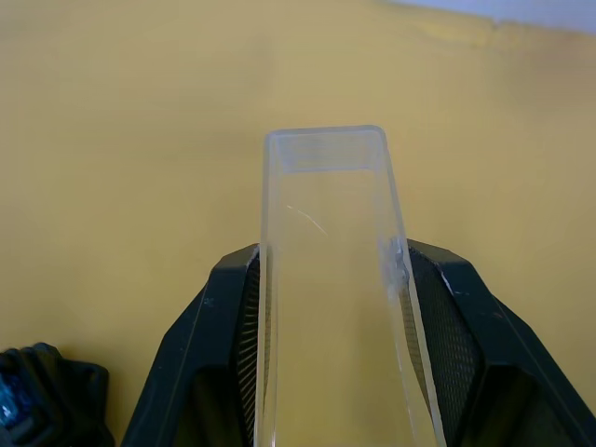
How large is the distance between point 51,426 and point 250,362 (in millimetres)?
69

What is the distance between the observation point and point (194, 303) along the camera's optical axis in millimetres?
67

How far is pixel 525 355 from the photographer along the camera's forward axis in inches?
2.32

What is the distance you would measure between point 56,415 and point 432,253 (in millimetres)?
108

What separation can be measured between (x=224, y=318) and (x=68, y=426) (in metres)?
0.073

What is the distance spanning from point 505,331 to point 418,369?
0.016 meters

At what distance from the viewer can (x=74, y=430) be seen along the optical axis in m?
0.100

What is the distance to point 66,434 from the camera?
9.8 cm

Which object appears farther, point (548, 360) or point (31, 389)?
point (31, 389)

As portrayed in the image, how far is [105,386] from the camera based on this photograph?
0.117 m

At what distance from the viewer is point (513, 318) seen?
0.206ft

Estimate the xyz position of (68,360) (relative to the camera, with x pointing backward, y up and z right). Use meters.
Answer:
(-0.115, -0.045, -0.073)

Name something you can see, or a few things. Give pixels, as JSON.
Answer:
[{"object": "clear cover", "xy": [331, 270]}]

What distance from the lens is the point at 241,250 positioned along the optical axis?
8.7cm

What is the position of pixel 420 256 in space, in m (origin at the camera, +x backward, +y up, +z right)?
(-0.082, -0.009, 0.028)

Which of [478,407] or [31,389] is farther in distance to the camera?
[31,389]

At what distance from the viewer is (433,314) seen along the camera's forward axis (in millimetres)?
74
